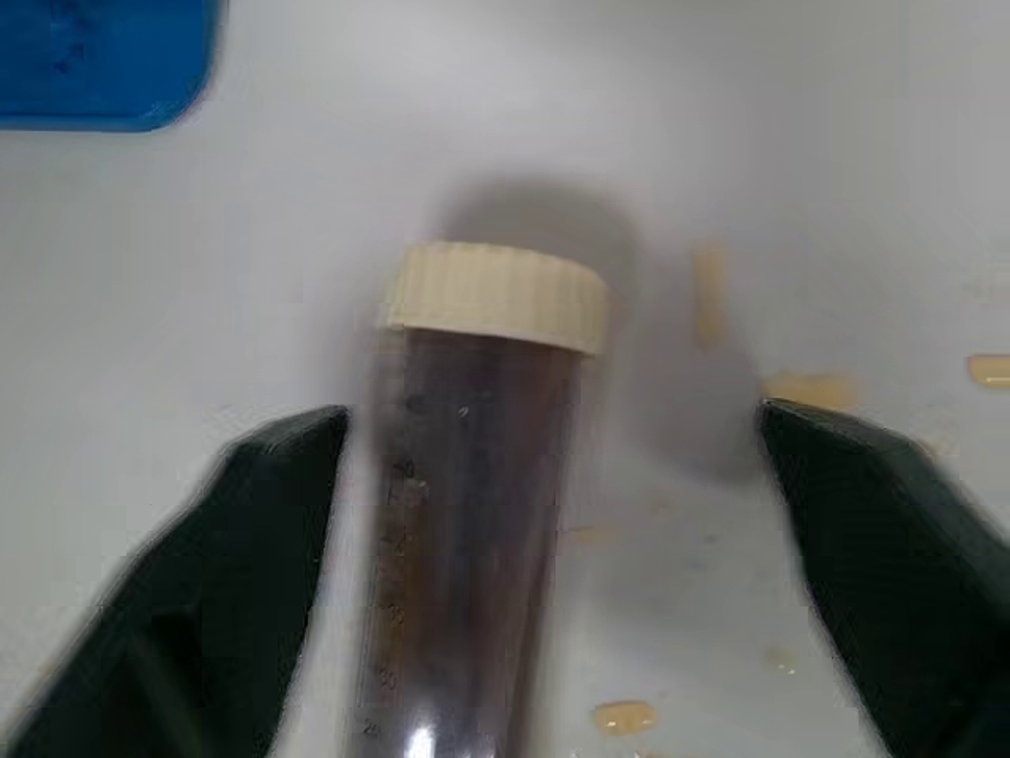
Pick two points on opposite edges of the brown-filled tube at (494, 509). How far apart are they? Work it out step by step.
Physical size ≈ 2.7 cm
Endpoints: (377, 496), (559, 517)
Size in pixels = √((559 − 377)² + (517 − 496)²) = 183 px
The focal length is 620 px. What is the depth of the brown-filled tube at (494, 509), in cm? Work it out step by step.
Distance from the camera = focal length × physical size ÷ size in pixels = 620 × 2.7 ÷ 183 = 9.1 cm
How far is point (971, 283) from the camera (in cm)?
9.9
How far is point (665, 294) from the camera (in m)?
0.104
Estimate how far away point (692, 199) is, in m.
0.104
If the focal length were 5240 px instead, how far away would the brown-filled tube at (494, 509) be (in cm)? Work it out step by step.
Distance from the camera = focal length × physical size ÷ size in pixels = 5240 × 2.7 ÷ 183 = 77.3 cm
